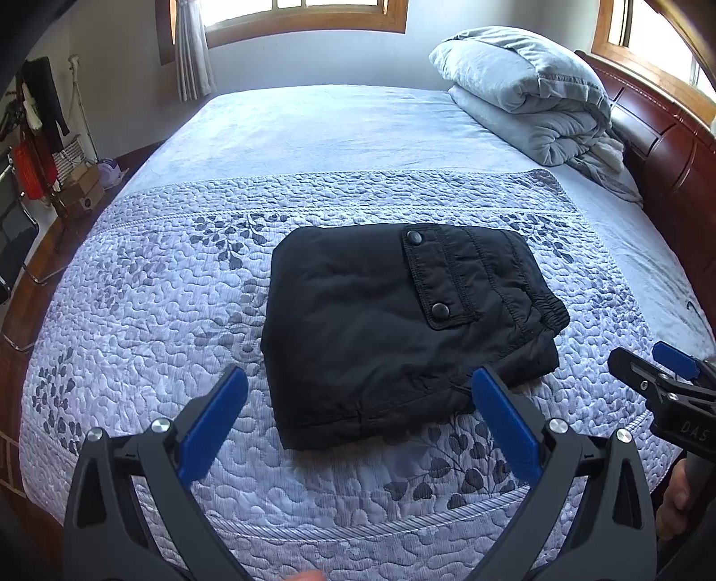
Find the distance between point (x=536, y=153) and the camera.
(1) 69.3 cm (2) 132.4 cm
1
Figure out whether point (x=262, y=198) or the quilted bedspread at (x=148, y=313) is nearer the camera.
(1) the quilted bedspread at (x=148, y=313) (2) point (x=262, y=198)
1
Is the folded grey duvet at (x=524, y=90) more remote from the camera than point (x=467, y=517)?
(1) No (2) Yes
2
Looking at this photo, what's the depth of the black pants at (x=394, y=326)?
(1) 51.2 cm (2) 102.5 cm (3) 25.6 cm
3
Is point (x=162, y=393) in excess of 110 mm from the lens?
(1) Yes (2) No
1
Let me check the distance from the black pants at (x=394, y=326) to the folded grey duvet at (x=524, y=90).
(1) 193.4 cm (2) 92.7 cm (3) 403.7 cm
2
